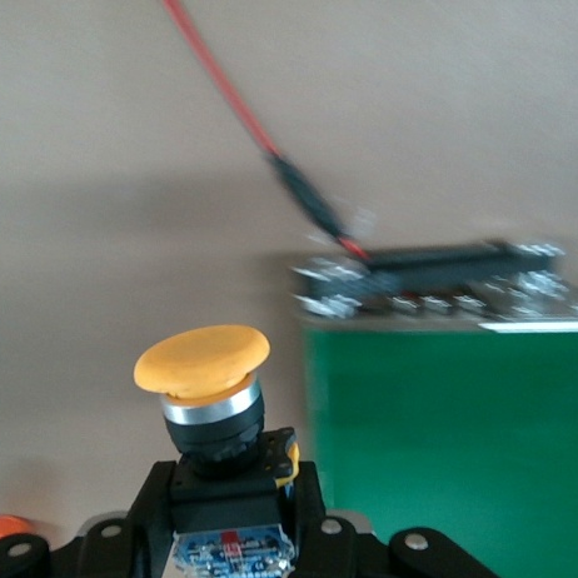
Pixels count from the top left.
<question>How far does the yellow-capped button at [199, 363] lie from the point of view of this shot?
(A) 129 mm
(B) 243 mm
(C) 859 mm
(D) 457 mm</question>
<answer>A</answer>
<question>With the gripper opened to 10 mm, will the yellow-capped button at [199, 363] fit between the fingers?
(A) Yes
(B) No</question>
<answer>B</answer>
